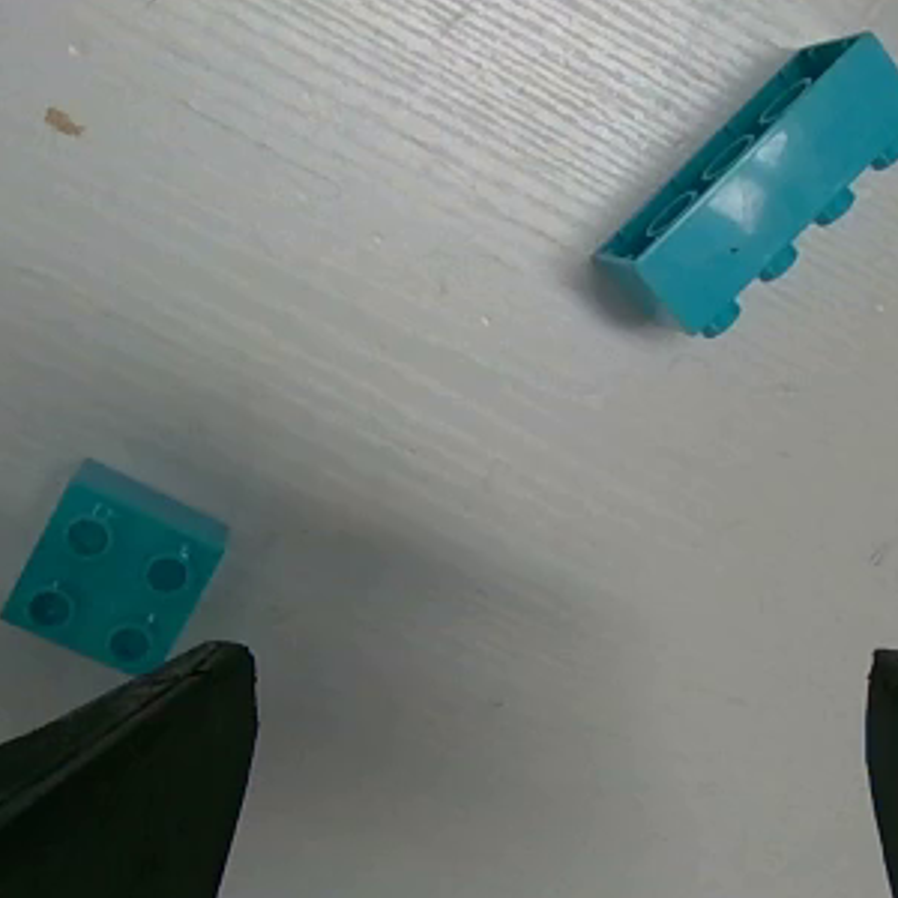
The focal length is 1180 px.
Reading the scene right to left like a line of text, which comes first, the square cyan brick near (115, 561) or the long cyan brick near (764, 184)?
the long cyan brick

Were the wrist camera rolled upside down about its lens axis, would the long cyan brick near (764, 184) show up to the left or right of the square cyan brick near (115, 561)?
left

